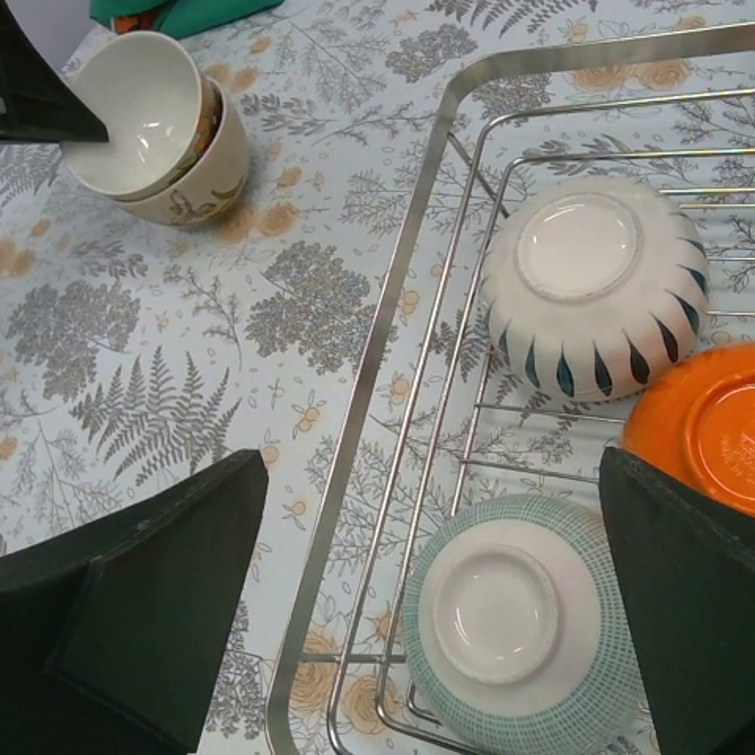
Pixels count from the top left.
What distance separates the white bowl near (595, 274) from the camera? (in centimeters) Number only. 26.2
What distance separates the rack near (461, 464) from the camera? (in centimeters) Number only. 31.8
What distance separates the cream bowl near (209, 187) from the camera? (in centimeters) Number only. 43.1
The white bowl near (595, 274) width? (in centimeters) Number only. 10.0
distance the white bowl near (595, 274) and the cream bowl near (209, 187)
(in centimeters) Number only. 29.7
